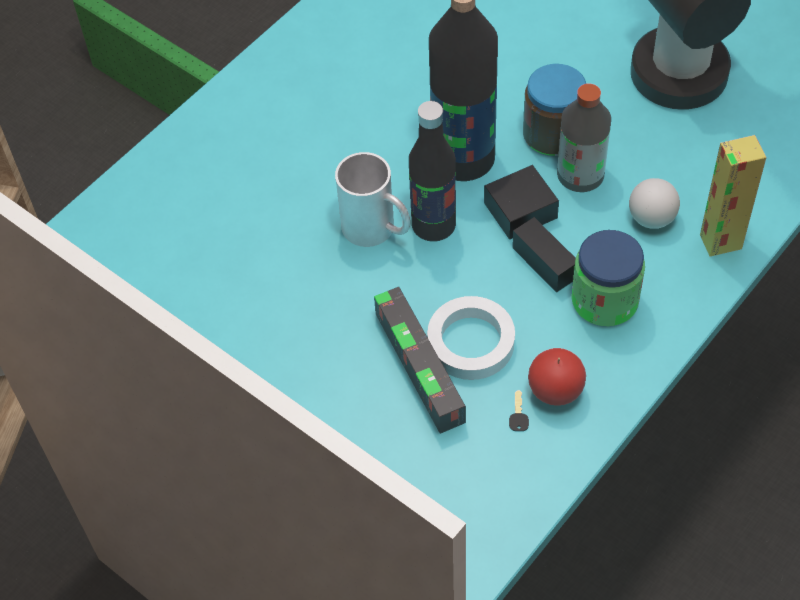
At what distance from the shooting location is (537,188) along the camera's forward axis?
196.3 centimetres

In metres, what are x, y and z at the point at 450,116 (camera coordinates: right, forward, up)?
(0.066, 1.919, 0.239)

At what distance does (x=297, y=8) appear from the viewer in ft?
7.288

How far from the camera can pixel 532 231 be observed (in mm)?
1925

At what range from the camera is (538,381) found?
1786 mm

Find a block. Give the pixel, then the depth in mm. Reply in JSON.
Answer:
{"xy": [544, 254], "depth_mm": 1904}

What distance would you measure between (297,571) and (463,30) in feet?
2.291

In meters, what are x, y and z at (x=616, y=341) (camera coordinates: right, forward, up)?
(0.275, 1.874, -0.053)

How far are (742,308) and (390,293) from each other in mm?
1270

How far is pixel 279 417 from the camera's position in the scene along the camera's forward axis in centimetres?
145.8

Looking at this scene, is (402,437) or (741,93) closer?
(402,437)

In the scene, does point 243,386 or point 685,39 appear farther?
point 685,39

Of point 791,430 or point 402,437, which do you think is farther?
point 791,430

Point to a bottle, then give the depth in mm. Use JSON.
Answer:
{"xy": [432, 177], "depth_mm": 1857}

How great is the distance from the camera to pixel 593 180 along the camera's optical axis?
199.1 centimetres

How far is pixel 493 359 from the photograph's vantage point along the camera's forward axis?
1.838 meters

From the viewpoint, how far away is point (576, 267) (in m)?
1.838

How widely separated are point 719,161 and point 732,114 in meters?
0.281

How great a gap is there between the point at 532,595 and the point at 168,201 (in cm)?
104.6
